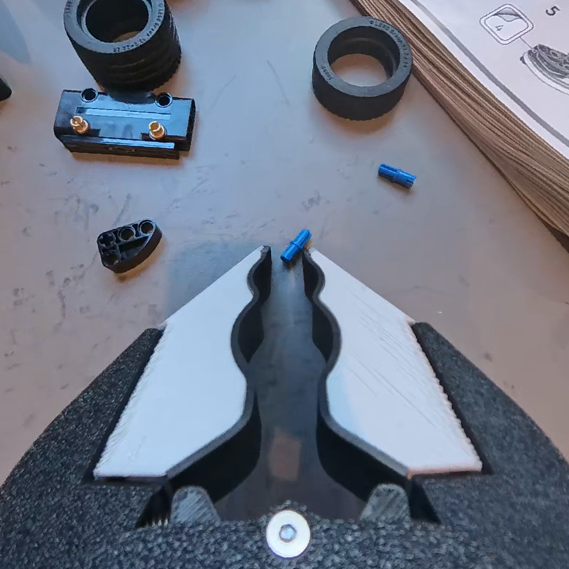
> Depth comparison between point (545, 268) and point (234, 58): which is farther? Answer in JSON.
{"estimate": "point (234, 58)"}
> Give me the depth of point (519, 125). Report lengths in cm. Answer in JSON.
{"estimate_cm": 14.3}
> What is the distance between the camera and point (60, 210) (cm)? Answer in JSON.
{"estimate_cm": 16.2}
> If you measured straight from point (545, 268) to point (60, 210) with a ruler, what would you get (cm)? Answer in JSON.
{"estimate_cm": 20.2}
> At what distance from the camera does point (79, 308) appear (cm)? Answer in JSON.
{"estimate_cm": 15.1}
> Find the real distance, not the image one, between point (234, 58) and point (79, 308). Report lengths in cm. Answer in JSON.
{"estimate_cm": 13.2}
